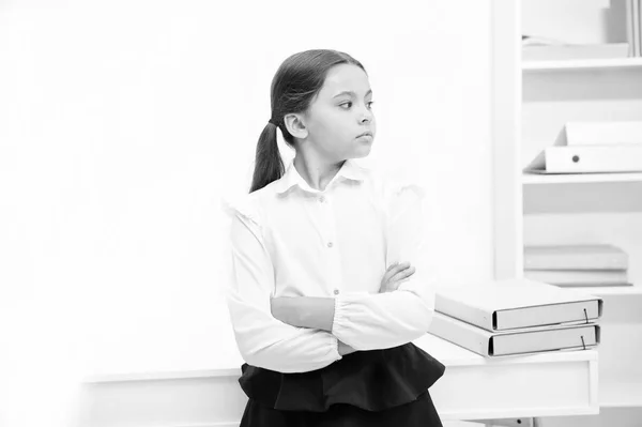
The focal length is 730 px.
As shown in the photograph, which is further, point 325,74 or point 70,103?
point 70,103

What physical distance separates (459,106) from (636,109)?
1.99 ft

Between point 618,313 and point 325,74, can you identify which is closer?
point 325,74

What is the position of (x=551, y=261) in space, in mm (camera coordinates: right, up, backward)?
(686, -143, -2186)

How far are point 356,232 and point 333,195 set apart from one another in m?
0.09

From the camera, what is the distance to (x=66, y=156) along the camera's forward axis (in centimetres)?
215

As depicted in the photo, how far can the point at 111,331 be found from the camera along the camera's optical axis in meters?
2.18

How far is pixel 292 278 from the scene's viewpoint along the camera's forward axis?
4.49 ft

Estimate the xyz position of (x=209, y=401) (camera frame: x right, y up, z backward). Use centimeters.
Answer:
(-23, -39, -153)

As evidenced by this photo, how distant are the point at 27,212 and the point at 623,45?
180cm

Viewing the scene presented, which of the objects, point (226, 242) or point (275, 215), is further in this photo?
point (226, 242)

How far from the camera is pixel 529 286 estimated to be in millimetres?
1784

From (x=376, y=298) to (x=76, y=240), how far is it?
1.20 meters

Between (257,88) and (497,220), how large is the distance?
2.73 feet

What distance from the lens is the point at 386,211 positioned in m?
1.42

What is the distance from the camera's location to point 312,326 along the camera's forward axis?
132 centimetres

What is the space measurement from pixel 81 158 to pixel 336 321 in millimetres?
1180

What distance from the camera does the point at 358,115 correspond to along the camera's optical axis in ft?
4.41

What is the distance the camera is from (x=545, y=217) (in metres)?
2.42

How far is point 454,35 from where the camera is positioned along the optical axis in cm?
221

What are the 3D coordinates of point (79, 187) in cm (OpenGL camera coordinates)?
(-71, 8, -216)
